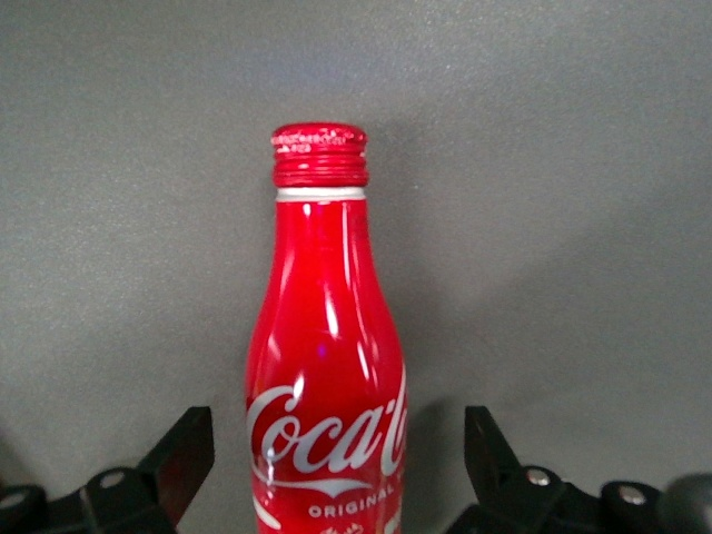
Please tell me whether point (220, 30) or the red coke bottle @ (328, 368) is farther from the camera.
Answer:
point (220, 30)
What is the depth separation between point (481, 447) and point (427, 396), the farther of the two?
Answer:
~50 mm
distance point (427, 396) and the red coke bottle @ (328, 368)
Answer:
~68 mm
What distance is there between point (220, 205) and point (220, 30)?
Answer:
~59 mm
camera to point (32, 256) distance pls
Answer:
~157 mm
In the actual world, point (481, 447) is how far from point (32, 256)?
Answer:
~168 mm
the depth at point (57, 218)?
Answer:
~154 mm
